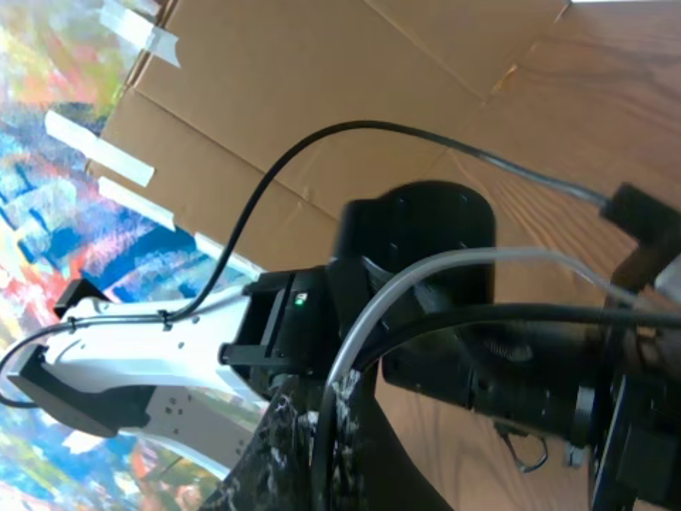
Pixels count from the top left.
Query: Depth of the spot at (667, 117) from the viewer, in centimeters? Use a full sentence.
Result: In this image, the depth of the spot at (667, 117) is roughly 54.2 centimeters.
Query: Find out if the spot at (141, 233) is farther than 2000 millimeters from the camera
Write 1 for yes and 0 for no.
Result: 0
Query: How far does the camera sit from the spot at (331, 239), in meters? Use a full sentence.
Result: The spot at (331, 239) appears at a camera distance of 1.072 meters.
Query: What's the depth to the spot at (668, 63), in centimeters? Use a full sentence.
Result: The spot at (668, 63) has a depth from the camera of 58.3 centimeters.
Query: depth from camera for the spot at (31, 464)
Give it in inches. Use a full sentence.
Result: The estimated depth of the spot at (31, 464) from the camera is 52.0 inches.
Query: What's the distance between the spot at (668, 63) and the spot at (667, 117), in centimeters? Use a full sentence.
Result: The segment joining the spot at (668, 63) and the spot at (667, 117) has a length of 9.4 centimeters.
